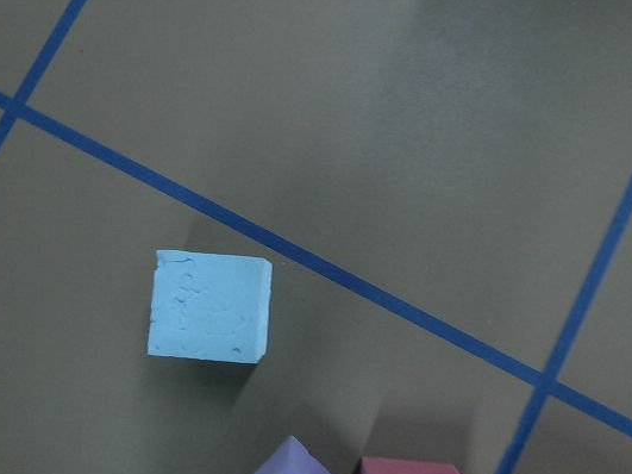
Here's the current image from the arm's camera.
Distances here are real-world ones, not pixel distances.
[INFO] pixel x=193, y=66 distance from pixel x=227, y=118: 4.5 cm.
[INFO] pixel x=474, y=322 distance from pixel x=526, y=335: 3.5 cm.
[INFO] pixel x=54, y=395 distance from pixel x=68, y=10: 26.5 cm.
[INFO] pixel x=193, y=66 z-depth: 38.2 cm.
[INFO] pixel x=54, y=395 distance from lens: 35.7 cm.
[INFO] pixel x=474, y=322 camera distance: 36.4 cm.
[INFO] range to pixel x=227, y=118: 37.8 cm.
